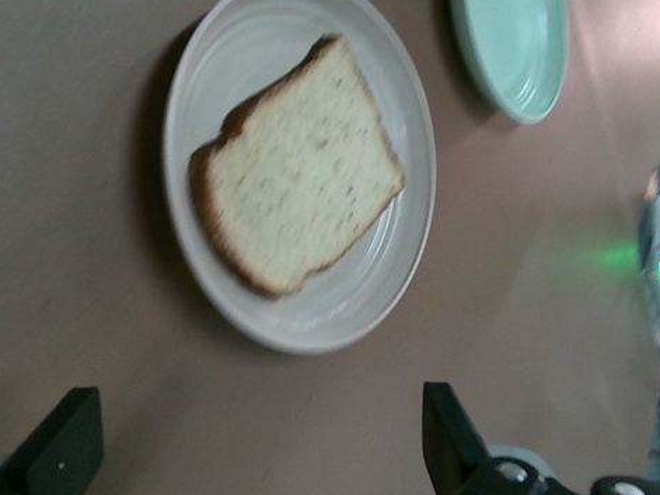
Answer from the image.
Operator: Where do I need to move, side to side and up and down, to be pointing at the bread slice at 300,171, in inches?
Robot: Right by 0.4 in; up by 2.4 in
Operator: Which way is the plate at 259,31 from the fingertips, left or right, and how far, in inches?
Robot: Left by 0.4 in
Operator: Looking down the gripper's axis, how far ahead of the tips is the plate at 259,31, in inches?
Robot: ~5.5 in
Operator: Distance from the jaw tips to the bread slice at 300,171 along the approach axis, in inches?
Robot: ~5.1 in
